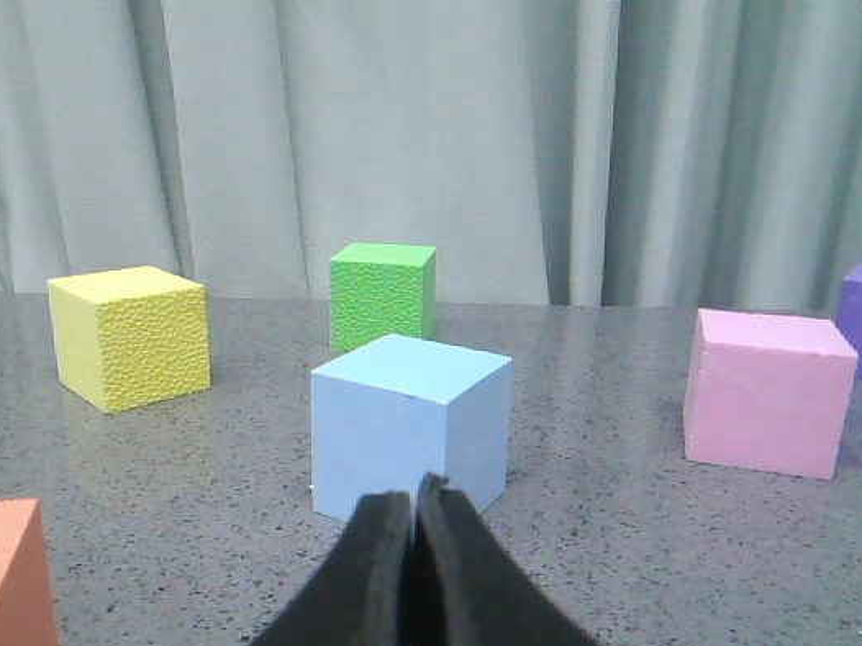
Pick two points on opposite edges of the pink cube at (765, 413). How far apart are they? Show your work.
Physical span ≈ 7.8 cm
Edge pixels: (758, 470), (780, 315)
Span in the image = √((780 − 758)² + (470 − 315)²) = 157 px
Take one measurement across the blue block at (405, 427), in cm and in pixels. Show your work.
Physical span ≈ 8.1 cm
Edge pixels: (312, 427), (508, 427)
Span in the image = 508 − 312 = 196 px
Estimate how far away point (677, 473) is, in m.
0.366
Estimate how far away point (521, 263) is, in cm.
63.9
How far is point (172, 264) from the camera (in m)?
0.641
